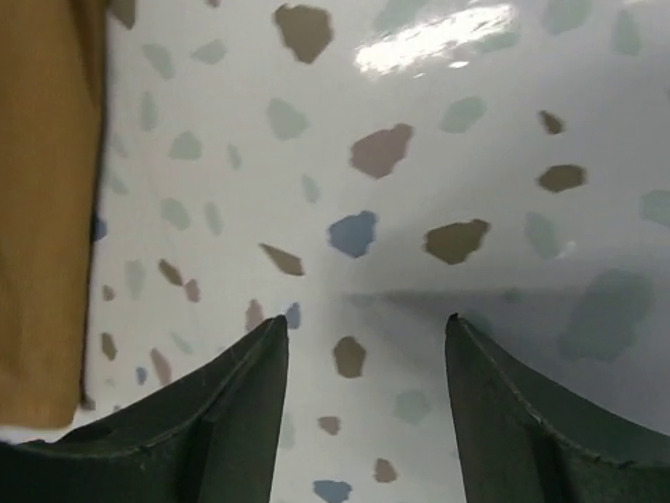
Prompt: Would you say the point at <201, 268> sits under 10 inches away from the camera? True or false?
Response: True.

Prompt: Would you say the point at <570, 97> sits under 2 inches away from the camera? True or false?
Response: False.

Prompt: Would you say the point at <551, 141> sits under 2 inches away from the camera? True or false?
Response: False.

